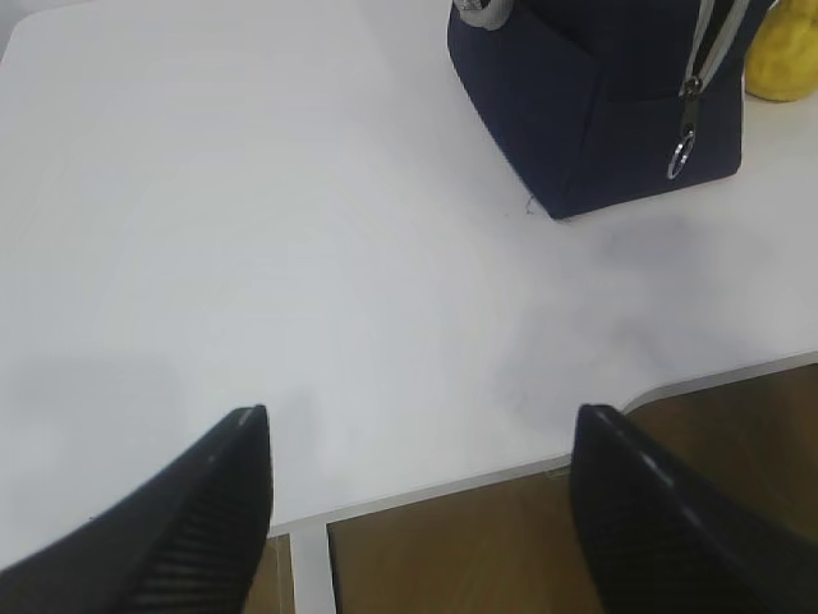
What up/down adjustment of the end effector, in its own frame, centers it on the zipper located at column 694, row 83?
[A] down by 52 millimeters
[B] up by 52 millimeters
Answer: B
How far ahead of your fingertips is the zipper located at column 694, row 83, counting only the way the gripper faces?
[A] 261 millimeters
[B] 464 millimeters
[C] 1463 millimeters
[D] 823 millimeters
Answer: A
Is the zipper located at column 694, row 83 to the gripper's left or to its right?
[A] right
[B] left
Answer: A
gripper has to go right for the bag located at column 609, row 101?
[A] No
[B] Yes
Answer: B
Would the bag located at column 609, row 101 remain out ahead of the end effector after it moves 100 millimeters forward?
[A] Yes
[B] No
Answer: A
